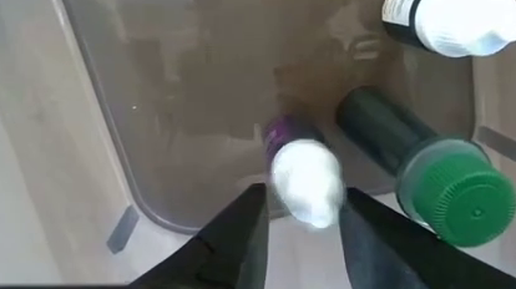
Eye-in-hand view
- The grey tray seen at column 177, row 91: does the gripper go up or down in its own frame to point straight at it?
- The gripper should go up.
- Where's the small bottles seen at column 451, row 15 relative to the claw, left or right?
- right
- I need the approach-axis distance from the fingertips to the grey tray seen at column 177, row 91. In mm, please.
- Something like 31 millimetres.
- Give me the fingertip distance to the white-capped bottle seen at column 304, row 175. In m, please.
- 0.012 metres.
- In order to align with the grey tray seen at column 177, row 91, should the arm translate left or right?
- I'm going with left.
